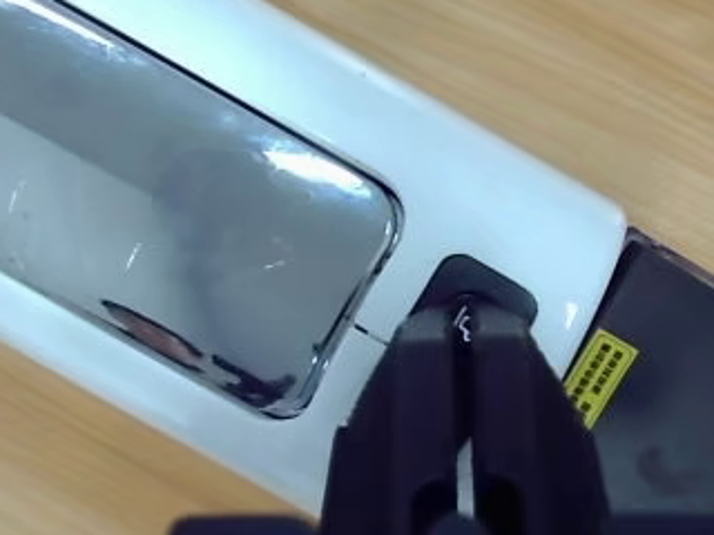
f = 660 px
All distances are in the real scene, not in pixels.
How distant is the spot at <440, 159> from the spot at <300, 130>? Answer: around 0.027 metres
How distant is the spot at <407, 47> from the spot at <335, 221>? Answer: around 0.252 metres
How distant is the spot at <634, 444> from the spot at <74, 458>? Answer: around 0.316 metres
Is the spot at <634, 444> nearer than 0.1 metres to the camera or not? Answer: no
